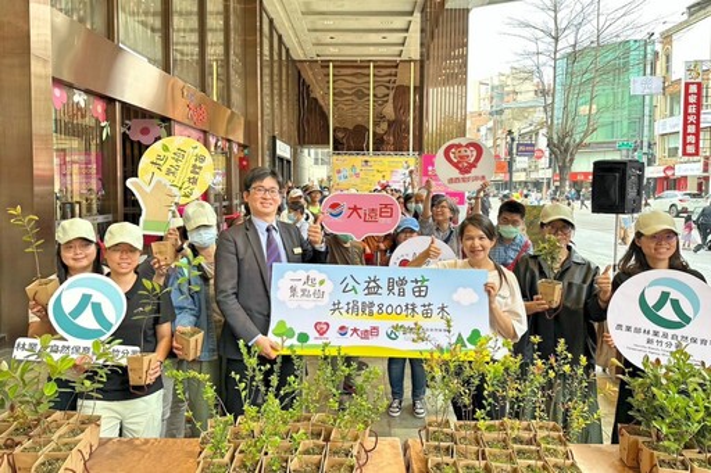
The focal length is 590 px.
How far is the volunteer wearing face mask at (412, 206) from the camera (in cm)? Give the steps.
Endpoints: (417, 193), (417, 220)
Real size ≈ 29.9 cm
Apparent size = 220 − 193 = 27 px
Depth = focal length × real size ÷ apparent size = 590 × 29.9 ÷ 27 = 653.4 cm
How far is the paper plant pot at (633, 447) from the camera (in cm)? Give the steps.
Endpoints: (635, 425), (635, 470)
Real size ≈ 12.8 cm
Apparent size = 470 − 425 = 45 px
Depth = focal length × real size ÷ apparent size = 590 × 12.8 ÷ 45 = 167.8 cm
